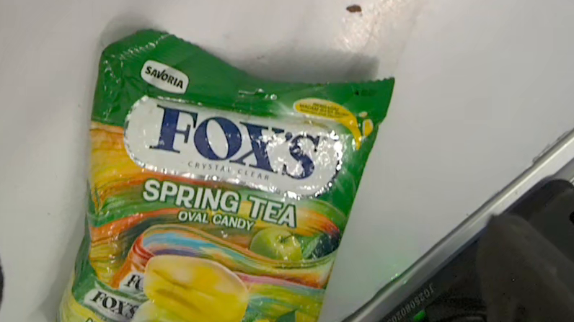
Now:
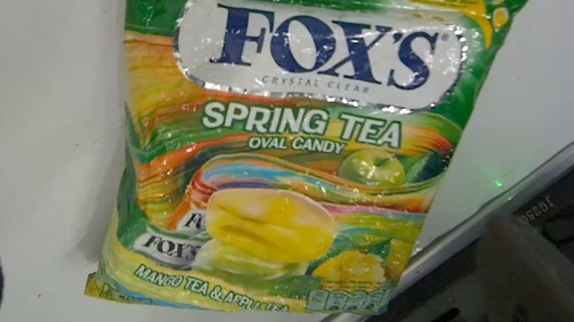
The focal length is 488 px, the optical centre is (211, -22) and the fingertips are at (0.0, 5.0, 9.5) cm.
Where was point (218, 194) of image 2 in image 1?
[154, 260]
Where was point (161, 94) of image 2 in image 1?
[112, 171]
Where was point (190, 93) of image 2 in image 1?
[134, 171]
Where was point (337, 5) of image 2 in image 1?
[244, 110]
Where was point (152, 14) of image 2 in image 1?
[110, 109]
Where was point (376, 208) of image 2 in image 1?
[280, 280]
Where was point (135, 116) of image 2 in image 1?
[92, 188]
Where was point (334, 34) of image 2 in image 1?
[241, 133]
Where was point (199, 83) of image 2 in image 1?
[141, 164]
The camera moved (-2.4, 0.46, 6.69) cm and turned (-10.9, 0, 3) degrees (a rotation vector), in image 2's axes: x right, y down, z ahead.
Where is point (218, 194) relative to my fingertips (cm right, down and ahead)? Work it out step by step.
Same point in image 1: (154, 260)
Lens distortion: small
Without the rotation = (154, 260) rotated by (10.9, 0, -3) degrees = (170, 150)
Shift in x = 170 - 218 = -48 px
Pixels from centre = 170 - 211 = -41 px
Depth = (focal length * move right - pixels from centre * move ahead) / shift = (488 * (-2.4) - (-41) * 6.69) / (-48) = (-1171.2 - (-274.29)) / (-48) = -896.91 / (-48) = 18.7 cm
Right of the camera: about 0.3 cm
Down from the camera: about 7.8 cm
Offset = (right, down, depth) - fingertips = (0.3, 7.8, 18.7) - (0.0, 5.0, 9.5) = (0.3, 2.8, 9.2) cm
Is that point where the fingertips would close? no
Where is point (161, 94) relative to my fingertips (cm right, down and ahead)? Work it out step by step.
Same point in image 1: (112, 171)
Lens distortion: small
Without the rotation = (112, 171) rotated by (10.9, 0, -3) degrees = (125, 75)
Shift in x = 125 - 161 = -36 px
Pixels from centre = 125 - 211 = -86 px
Depth = (focal length * move right - pixels from centre * move ahead) / shift = (488 * (-2.4) - (-86) * 6.69) / (-36) = (-1171.2 - (-575.34)) / (-36) = -595.86 / (-36) = 16.6 cm
Right of the camera: about -1.7 cm
Down from the camera: about 3.7 cm
Offset = (right, down, depth) - fingertips = (-1.7, 3.7, 16.6) - (0.0, 5.0, 9.5) = (-1.7, -1.3, 7.1) cm
Is that point where the fingertips would close? no
